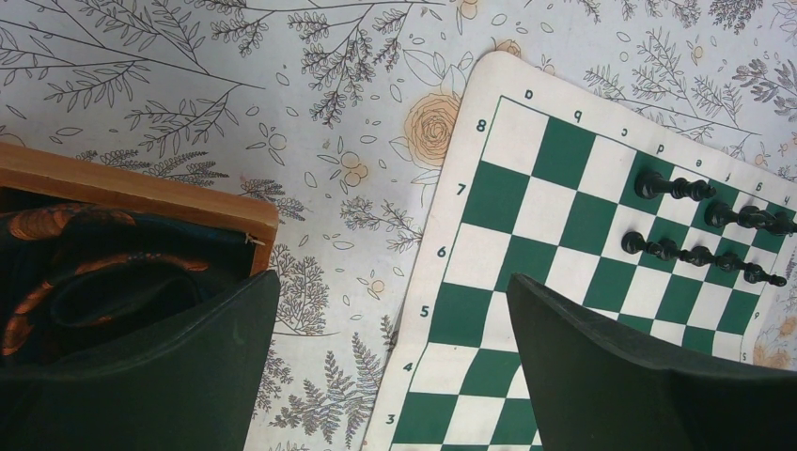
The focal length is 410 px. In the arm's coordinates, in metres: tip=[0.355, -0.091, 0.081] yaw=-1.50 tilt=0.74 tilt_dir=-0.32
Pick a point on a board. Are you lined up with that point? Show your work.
Board: at (538, 207)
Where the gripper would land if lowered vertically: (351, 238)
Gap right in the image ≈ 0.116 m
Gap up in the image ≈ 0.012 m
Image right, in the arm's axes = (cos(yaw), sin(yaw)) = (cos(-1.50), sin(-1.50)) = (0.071, -0.997)
Image up, in the arm's axes = (-sin(yaw), cos(yaw)) = (0.997, 0.071)
Move = gap right * image right + gap up * image up = 0.116 * (0.071, -0.997) + 0.012 * (0.997, 0.071) = (0.020, -0.115) m
New position = tip + move = (0.355, -0.091) + (0.020, -0.115) = (0.375, -0.206) m
Distance to move = sqrt(0.020^2 + (-0.115)^2) = 0.117 m
Lined up (within 0.02 m)? 0.117 >= 0.02, so no
